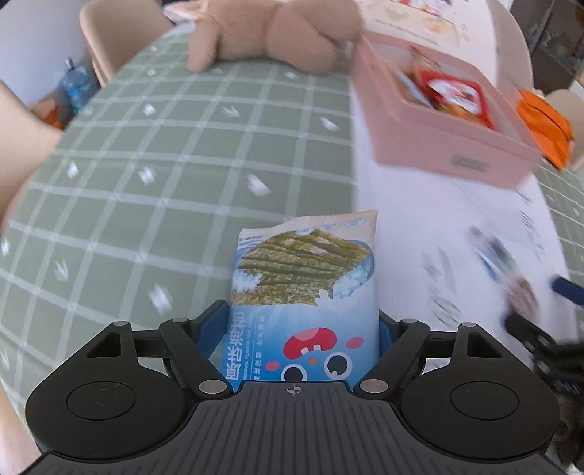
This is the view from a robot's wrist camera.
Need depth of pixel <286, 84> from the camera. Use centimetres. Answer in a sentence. I'd estimate 28.9 cm.
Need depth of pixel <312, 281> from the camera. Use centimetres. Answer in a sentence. I'd estimate 14.0 cm.
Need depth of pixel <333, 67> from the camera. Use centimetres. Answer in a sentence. I'd estimate 32.8 cm.
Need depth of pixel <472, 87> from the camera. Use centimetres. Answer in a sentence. I'd estimate 24.9 cm.
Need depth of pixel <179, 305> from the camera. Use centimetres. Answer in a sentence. I'd estimate 15.9 cm.
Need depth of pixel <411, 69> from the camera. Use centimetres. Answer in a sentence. I'd estimate 29.1 cm.
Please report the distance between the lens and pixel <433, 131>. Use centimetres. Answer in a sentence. I'd estimate 20.0 cm.
